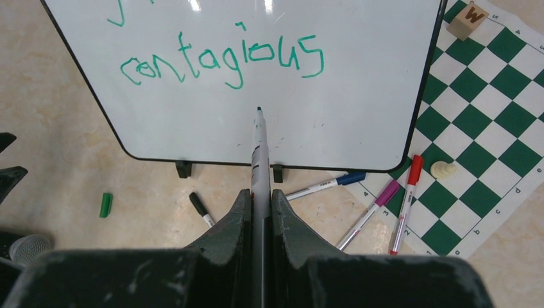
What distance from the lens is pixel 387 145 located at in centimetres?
34.3

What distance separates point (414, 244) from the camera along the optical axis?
1.227 feet

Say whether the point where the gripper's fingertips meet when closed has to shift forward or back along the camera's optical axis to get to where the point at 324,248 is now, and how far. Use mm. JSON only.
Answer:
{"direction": "back", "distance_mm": 77}

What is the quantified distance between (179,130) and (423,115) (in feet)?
1.145

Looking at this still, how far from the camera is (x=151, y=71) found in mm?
341

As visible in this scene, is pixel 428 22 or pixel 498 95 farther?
pixel 498 95

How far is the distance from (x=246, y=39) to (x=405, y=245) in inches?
13.11

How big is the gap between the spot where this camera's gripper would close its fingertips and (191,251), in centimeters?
11.6

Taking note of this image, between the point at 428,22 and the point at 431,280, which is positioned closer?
the point at 431,280

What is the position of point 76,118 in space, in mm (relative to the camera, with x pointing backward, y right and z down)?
(-509, -363, -70)

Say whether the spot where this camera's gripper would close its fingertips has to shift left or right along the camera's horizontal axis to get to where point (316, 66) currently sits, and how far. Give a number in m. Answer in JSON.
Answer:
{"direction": "right", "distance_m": 0.051}

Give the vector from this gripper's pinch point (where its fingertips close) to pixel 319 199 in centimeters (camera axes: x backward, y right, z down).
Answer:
(-25.8, 7.4, 4.4)

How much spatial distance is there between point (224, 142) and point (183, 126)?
0.062m

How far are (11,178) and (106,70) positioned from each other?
17.2 cm

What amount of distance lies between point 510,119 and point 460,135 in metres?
0.066

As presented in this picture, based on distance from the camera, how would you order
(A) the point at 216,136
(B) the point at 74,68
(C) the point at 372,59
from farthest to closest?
(B) the point at 74,68 > (A) the point at 216,136 > (C) the point at 372,59

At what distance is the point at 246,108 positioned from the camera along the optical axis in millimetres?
349

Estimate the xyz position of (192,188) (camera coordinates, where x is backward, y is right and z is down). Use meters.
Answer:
(-0.448, -0.128, 0.052)

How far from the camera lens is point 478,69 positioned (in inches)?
15.22

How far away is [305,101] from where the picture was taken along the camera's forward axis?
32.6 cm

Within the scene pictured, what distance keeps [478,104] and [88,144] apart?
63.1 cm

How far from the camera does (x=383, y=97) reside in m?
0.303

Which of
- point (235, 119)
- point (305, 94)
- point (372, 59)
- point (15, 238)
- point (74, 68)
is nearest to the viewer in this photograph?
point (372, 59)

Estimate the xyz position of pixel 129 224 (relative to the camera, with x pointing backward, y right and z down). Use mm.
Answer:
(-462, -240, 116)

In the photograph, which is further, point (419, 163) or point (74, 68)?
point (74, 68)

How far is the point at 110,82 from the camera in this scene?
0.363m

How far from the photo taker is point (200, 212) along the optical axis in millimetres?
430
